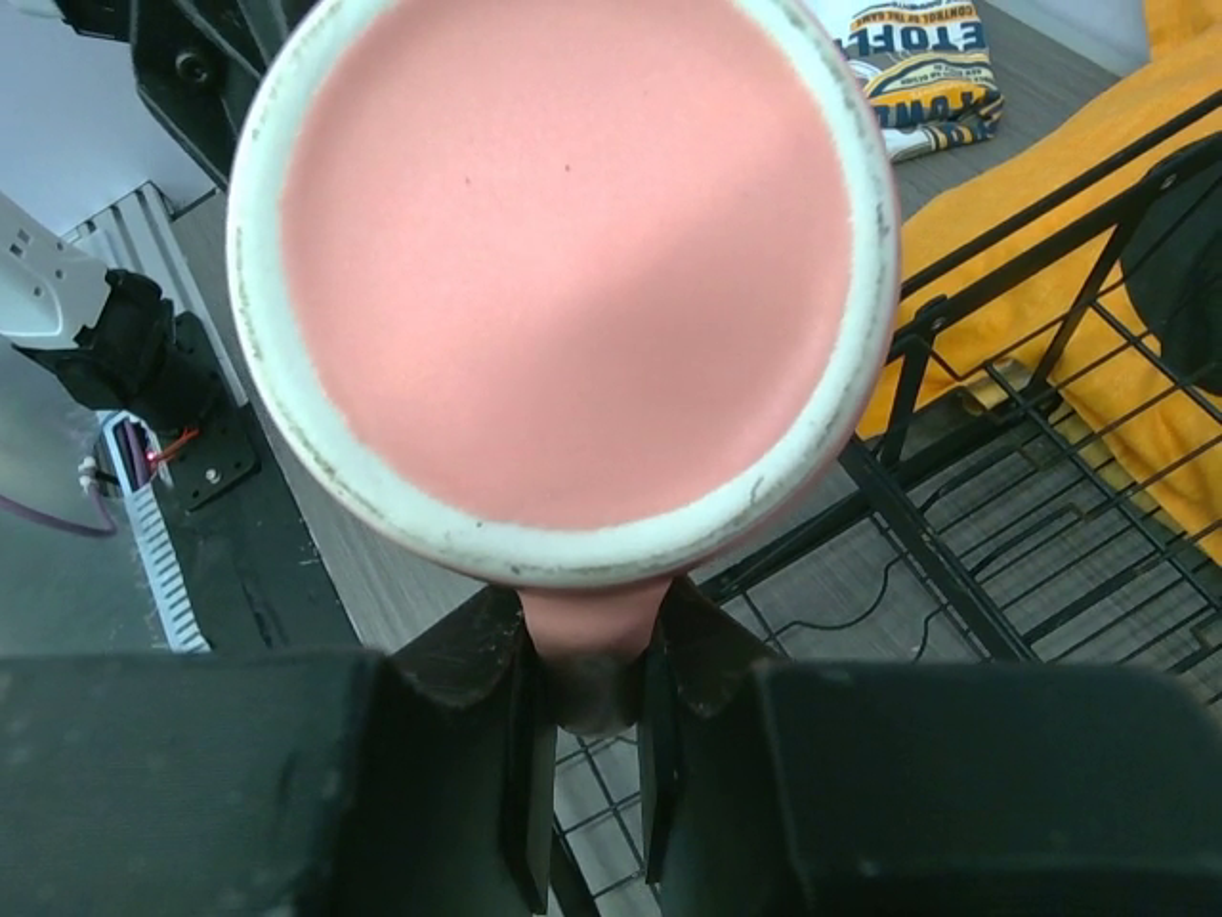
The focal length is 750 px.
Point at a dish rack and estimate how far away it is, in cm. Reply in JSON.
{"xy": [1012, 553], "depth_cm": 42.7}
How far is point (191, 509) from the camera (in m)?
0.587
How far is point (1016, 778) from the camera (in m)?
0.031
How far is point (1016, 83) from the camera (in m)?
0.580
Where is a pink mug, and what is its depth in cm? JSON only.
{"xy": [566, 253], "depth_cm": 7.0}
